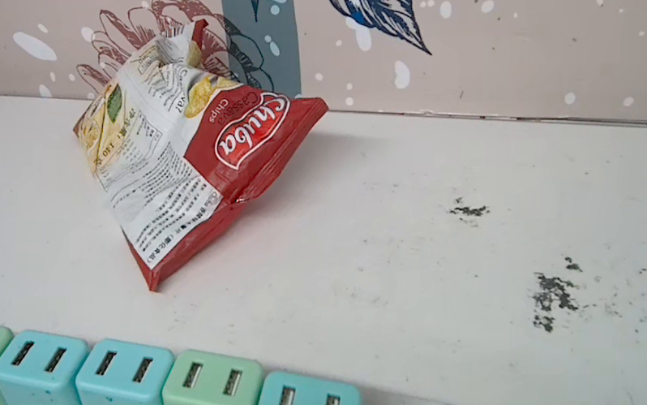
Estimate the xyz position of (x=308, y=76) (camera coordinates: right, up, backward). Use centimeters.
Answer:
(-1.9, 13.5, -61.2)

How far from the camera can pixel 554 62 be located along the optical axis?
1.790ft

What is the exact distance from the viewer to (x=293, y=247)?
0.41m

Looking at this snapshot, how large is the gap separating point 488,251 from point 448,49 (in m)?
0.24

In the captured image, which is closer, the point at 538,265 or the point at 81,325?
the point at 81,325

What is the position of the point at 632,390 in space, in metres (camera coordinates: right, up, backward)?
(0.160, -0.090, -0.312)

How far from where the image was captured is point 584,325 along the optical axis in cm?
34.6

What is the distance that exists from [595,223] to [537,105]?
18.9 centimetres

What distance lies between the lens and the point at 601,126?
52.0 cm

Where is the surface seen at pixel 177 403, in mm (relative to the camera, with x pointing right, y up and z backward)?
(-61, -76, -227)

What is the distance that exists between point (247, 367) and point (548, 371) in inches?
7.03

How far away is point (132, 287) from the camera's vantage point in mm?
388

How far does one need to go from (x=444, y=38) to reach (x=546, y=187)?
18.7cm

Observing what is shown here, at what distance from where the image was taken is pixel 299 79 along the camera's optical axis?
61.6 centimetres

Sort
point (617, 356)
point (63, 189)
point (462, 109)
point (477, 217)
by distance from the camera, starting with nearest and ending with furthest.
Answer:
point (617, 356)
point (477, 217)
point (63, 189)
point (462, 109)

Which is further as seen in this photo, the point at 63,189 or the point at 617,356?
the point at 63,189

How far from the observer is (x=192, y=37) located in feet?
1.78

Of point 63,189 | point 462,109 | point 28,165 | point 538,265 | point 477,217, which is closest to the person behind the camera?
point 538,265

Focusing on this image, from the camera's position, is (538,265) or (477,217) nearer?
(538,265)

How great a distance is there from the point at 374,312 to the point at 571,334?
11.4 cm

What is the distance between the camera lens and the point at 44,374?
239 millimetres

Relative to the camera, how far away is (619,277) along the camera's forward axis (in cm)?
37.5

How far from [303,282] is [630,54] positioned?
37.6 cm
